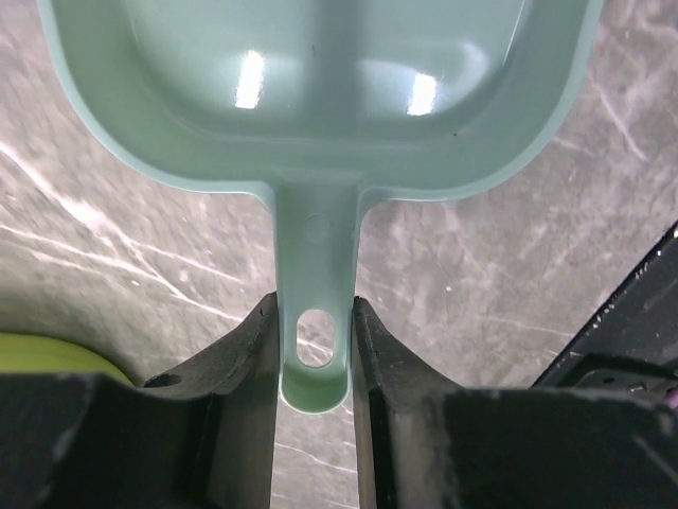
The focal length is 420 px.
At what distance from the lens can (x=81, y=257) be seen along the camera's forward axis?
0.212 meters

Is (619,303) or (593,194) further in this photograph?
(619,303)

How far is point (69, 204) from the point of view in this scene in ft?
0.624

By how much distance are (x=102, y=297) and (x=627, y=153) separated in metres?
0.263

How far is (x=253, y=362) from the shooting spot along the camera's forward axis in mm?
90

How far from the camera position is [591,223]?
18.1 cm

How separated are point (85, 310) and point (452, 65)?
0.232 meters

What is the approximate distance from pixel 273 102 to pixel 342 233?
0.051 meters

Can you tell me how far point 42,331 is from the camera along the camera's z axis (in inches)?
10.07

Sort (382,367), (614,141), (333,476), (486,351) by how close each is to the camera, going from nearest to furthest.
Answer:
(382,367)
(614,141)
(486,351)
(333,476)

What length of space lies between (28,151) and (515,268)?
0.737 ft

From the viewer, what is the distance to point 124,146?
11.3 centimetres

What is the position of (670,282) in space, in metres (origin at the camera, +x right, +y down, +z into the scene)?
(0.161, 0.012, 0.199)

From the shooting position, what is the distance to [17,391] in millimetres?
34

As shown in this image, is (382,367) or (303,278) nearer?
(382,367)

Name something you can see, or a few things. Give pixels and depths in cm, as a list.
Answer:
- teal dustpan [319, 95]: 13.8 cm

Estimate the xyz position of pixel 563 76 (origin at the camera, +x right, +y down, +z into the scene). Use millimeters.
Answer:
(60, -48, 110)

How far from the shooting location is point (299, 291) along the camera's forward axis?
0.440 ft
